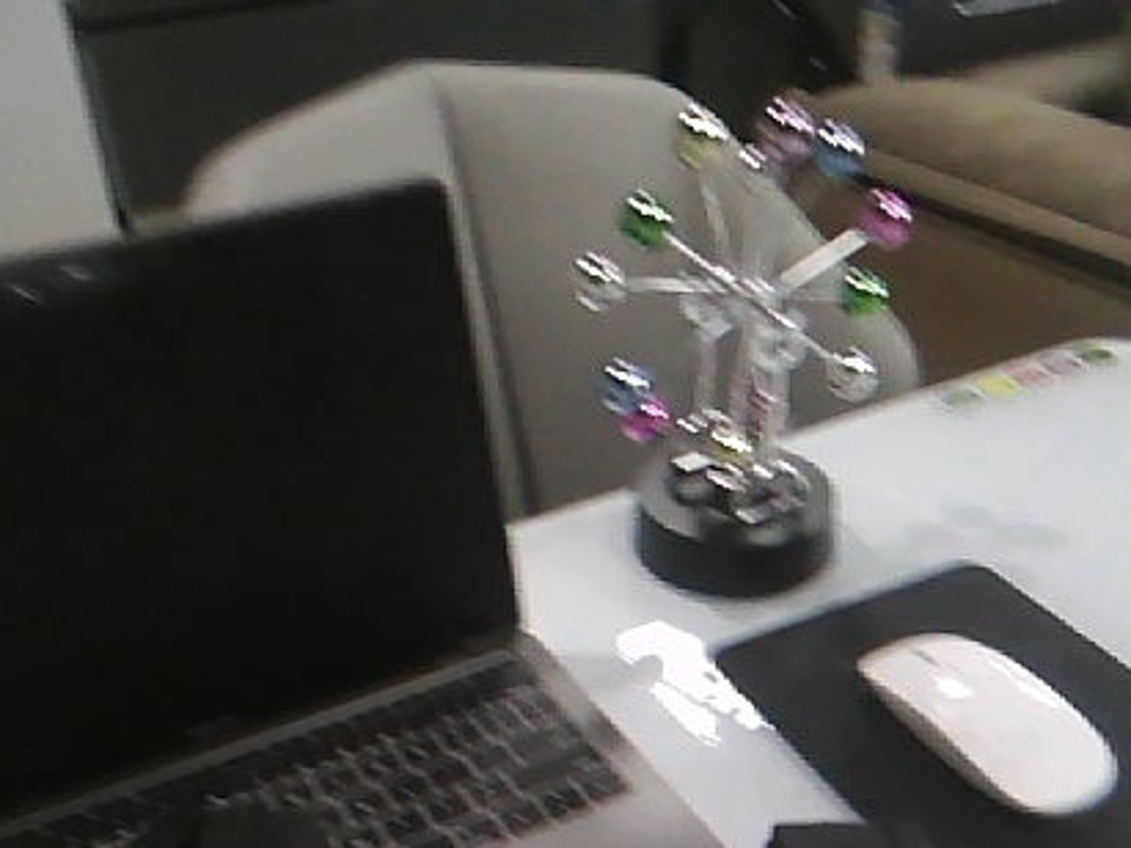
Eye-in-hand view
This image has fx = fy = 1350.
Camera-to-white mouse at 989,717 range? ~22.0 inches
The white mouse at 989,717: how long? ~4.4 inches
